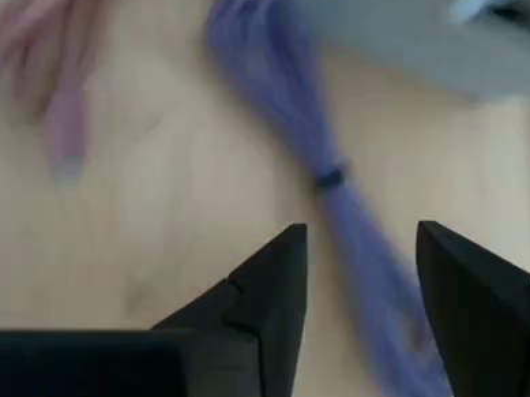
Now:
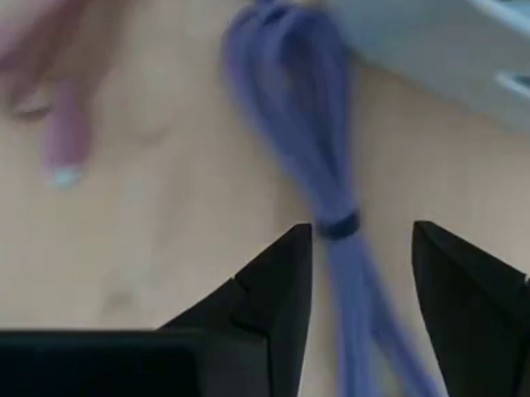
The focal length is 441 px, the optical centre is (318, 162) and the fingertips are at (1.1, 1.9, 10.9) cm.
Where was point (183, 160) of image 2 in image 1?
[181, 143]
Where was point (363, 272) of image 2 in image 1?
[360, 218]
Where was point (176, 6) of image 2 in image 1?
[153, 4]
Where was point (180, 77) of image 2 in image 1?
[166, 68]
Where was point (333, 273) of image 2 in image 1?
[332, 221]
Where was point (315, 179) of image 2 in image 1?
[307, 137]
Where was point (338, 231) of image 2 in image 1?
[333, 179]
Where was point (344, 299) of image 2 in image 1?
[346, 249]
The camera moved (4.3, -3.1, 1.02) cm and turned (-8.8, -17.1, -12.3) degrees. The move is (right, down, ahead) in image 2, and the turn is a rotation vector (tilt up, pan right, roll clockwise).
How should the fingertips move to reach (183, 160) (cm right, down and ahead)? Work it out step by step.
Same point in image 1: (181, 143)
Lens distortion: small
Without the rotation = (181, 143) rotated by (8.8, 17.1, 12.3) degrees = (329, 62)
Parallax in x = 329 - 183 = 146 px
Pixels from centre = 329 - 318 = 11 px
Depth = (focal length * move right - pixels from centre * move ahead) / parallax = (441 * 4.3 - 11 * 1.02) / 146 = (1896.3 - 11.22) / 146 = 1885.08 / 146 = 12.9 cm
Right of the camera = (x - centre x) * depth / focal length = (183 - 318) * 12.9 / 441 = -3.9 cm
Down from the camera = (y - centre y) * depth / focal length = (160 - 162) * 12.9 / 441 = -0.1 cm
From the fingertips = (right, down, depth) - fingertips = (-3.9, -0.1, 12.9) - (1.1, 1.9, 10.9) = (-5.0, -2.0, 2.0) cm
Is that point where the fingertips would close? no
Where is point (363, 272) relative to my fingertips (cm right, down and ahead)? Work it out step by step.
Same point in image 1: (360, 218)
Lens distortion: small
Without the rotation = (360, 218) rotated by (8.8, 17.1, 12.3) degrees = (492, 175)
Parallax in x = 492 - 363 = 129 px
Pixels from centre = 492 - 318 = 174 px
Depth = (focal length * move right - pixels from centre * move ahead) / parallax = (441 * 4.3 - 174 * 1.02) / 129 = (1896.3 - 177.48) / 129 = 1718.82 / 129 = 13.3 cm
Right of the camera = (x - centre x) * depth / focal length = (363 - 318) * 13.3 / 441 = 1.4 cm
Down from the camera = (y - centre y) * depth / focal length = (272 - 162) * 13.3 / 441 = 3.3 cm
From the fingertips = (right, down, depth) - fingertips = (1.4, 3.3, 13.3) - (1.1, 1.9, 10.9) = (0.3, 1.4, 2.4) cm
Is that point where the fingertips would close? no
